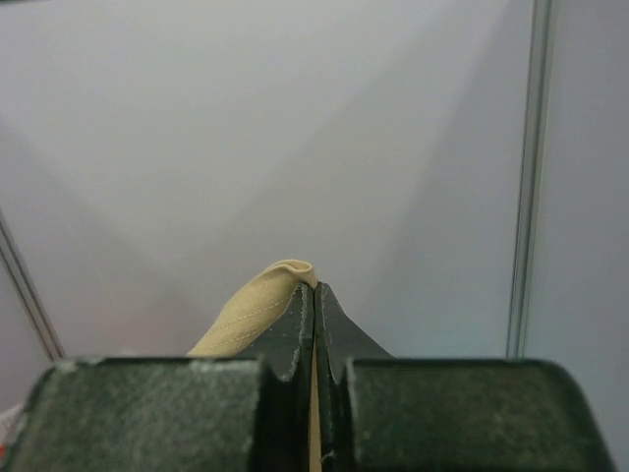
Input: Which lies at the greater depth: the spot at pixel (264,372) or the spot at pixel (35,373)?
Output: The spot at pixel (35,373)
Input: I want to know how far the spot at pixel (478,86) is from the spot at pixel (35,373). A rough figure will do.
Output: 125 cm
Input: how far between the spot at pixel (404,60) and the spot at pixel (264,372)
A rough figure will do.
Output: 74 cm
